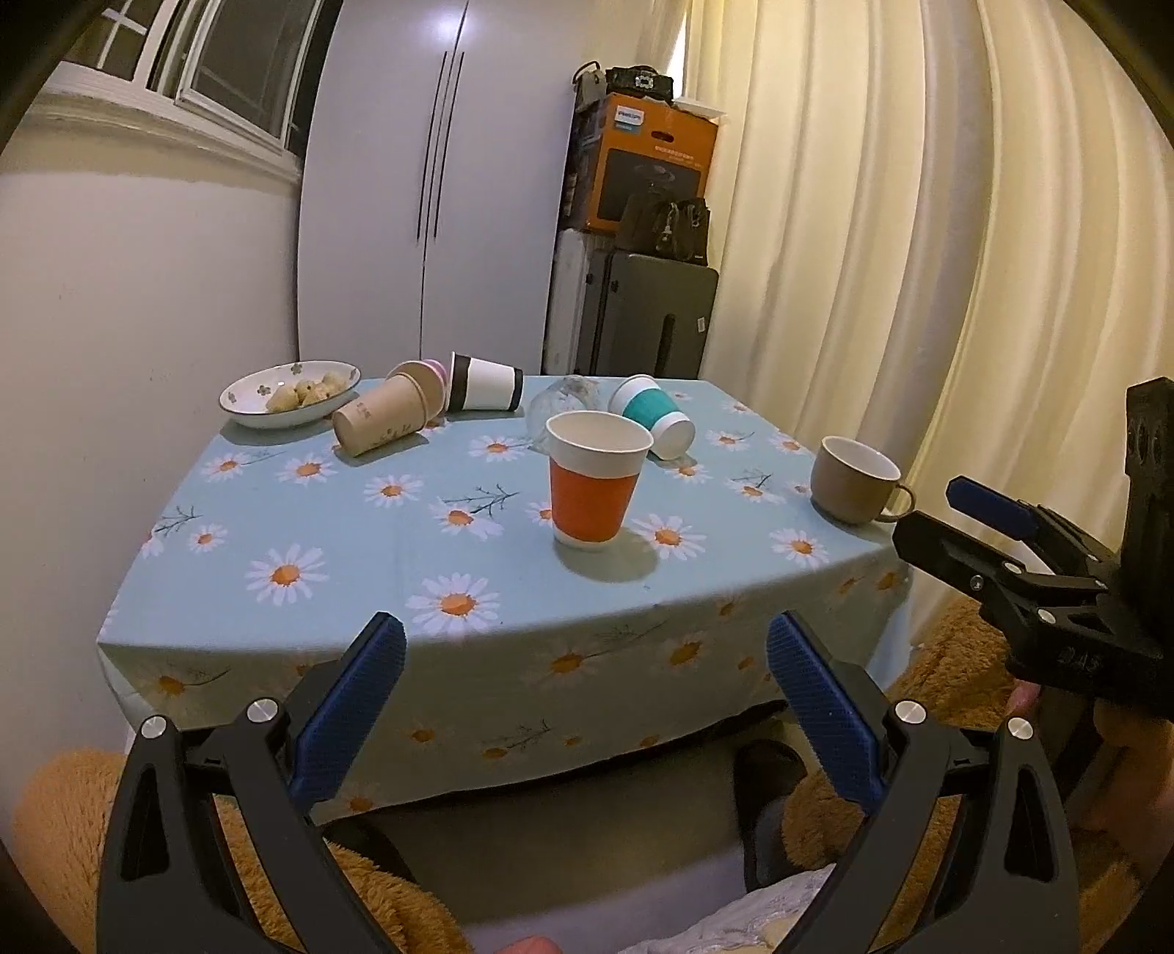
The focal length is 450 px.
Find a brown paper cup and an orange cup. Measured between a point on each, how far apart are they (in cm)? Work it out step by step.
Brown paper cup: pixel (389, 412), depth: about 42.7 cm
Orange cup: pixel (593, 498), depth: about 32.5 cm
Gap in the image plane: about 22.4 cm
Depth gap = 42.7 - 32.5 = 10.2 cm
Total distance = sqrt(gap in the image plane^2 + depth gap^2) = sqrt(22.4^2 + 10.2^2) = 24.6 cm
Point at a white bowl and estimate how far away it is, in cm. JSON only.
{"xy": [246, 395], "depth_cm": 49.1}
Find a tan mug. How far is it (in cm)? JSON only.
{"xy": [853, 478], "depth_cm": 40.7}
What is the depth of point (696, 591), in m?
0.328
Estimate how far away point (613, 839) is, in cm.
48.3
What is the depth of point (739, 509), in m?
0.439
